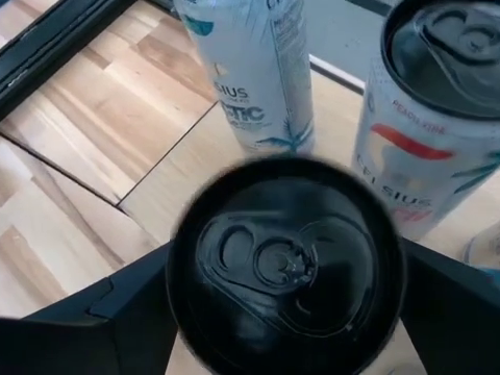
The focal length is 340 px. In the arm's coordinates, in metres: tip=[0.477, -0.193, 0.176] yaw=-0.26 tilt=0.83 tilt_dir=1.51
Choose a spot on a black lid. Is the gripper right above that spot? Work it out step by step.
Black lid: at (285, 267)
Spot straight below the gripper: (291, 247)
Offset right in the picture ≈ 0.001 m
Offset up in the picture ≈ -0.012 m
Picture right, in the arm's axes = (cos(yaw), sin(yaw)) = (cos(-0.26), sin(-0.26)) = (0.966, -0.257)
Picture up, in the arm's axes = (-sin(yaw), cos(yaw)) = (0.257, 0.966)
Move = offset right * picture right + offset up * picture up = 0.001 * (0.966, -0.257) + (-0.012) * (0.257, 0.966) = (-0.002, -0.012) m
Goal = tip + move = (0.477, -0.193) + (-0.002, -0.012) = (0.475, -0.205) m
Length of the move = sqrt((-0.002)^2 + (-0.012)^2) = 0.012 m
Lined up (within 0.02 m)? 0.012 < 0.02, so yes
